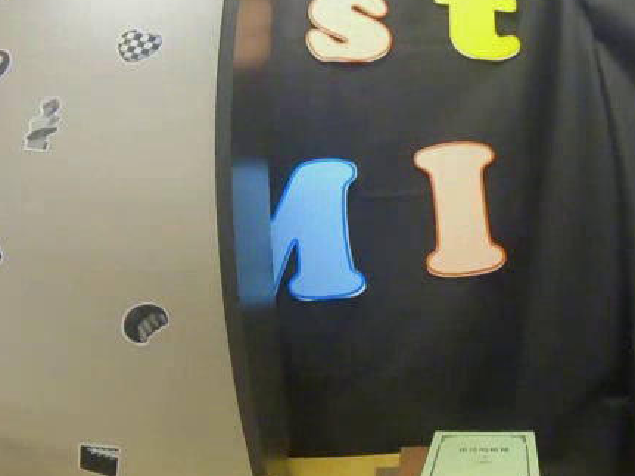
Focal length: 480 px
**Question:** Give me the depth of point [414, 204]. Tell me briefly.
**Answer:** The depth is 95.9 cm.

**Question:** Give me the depth of the door at [89, 240]. Tell me briefly.
**Answer:** The depth is 41.2 cm.

**Question:** Give me the depth of point [25, 385]. Tell me briefly.
**Answer:** The depth is 38.5 cm.

**Question:** Give me the depth of point [179, 326]. Tell me briefly.
**Answer:** The depth is 43.0 cm.

**Question:** Give me the depth of point [218, 267]. Tell me briefly.
**Answer:** The depth is 44.5 cm.

